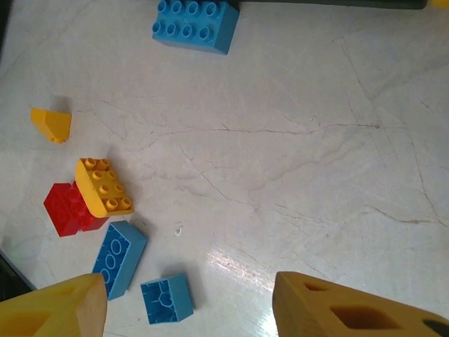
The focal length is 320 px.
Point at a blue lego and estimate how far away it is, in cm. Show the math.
Location: (195, 23)
Edge pixels: (190, 47), (199, 1)
Apparent size = sqrt((199 - 190)**2 + (47 - 1)**2) = 47 px
True size ~ 3.2 cm
Distance = focal length * true size / apparent size = 320 * 3.2 / 47 = 21.8 cm
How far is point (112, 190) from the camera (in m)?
0.29
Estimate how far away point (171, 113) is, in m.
0.27
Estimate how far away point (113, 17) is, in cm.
32.0
